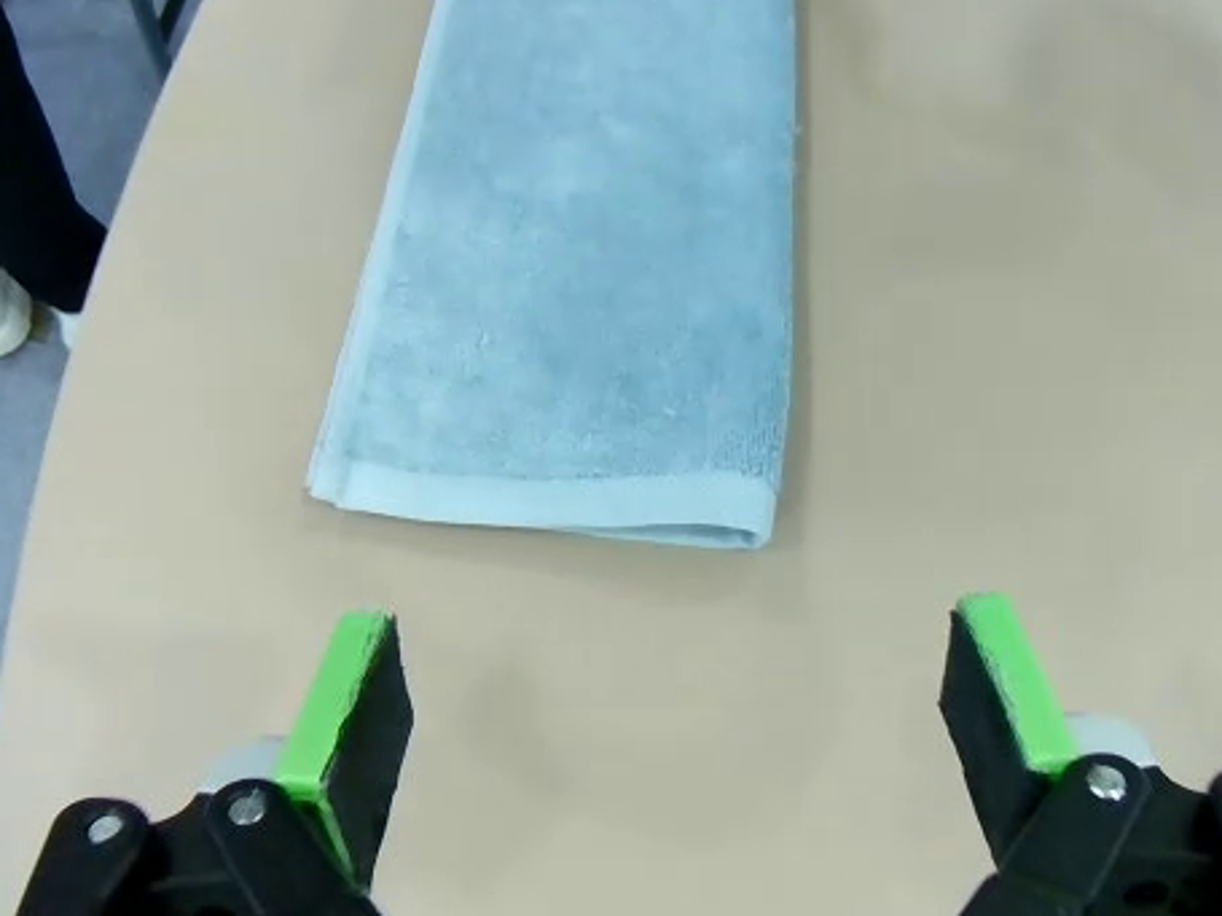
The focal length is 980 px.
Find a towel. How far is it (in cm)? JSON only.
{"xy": [565, 350], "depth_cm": 36.2}
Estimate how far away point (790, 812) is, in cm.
30.2
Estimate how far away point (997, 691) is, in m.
0.112
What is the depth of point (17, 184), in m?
0.959
